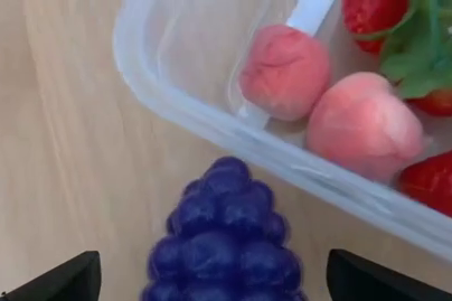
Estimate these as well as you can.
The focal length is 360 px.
the tupperware lateral offset from jaws: 0.9 centimeters to the left.
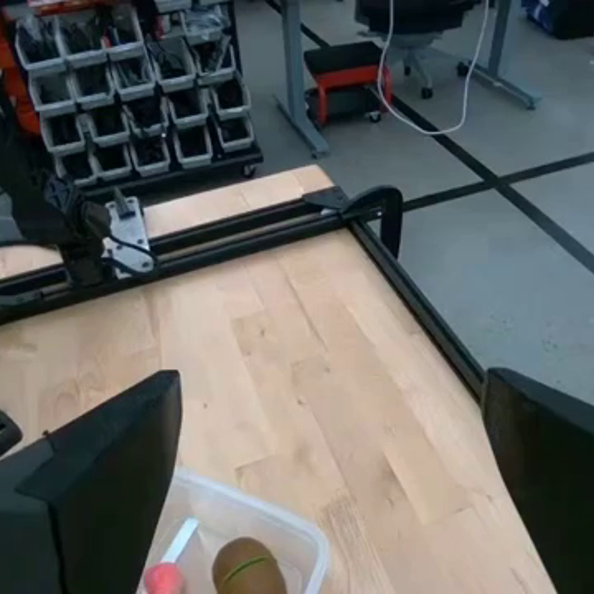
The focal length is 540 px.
the brown oval fruit lateral offset from jaws: 3.6 centimeters to the left.
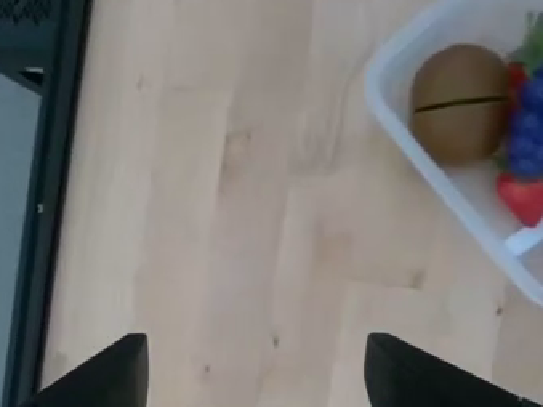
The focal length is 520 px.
the kiwi lateral offset from jaws: 12.0 centimeters to the right.
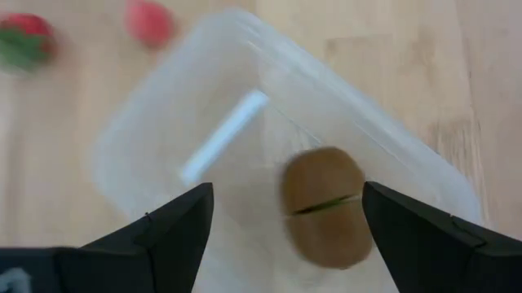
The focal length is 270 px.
the strawberry at (x=26, y=31) lateral offset from jaws: 17.9 centimeters to the left.
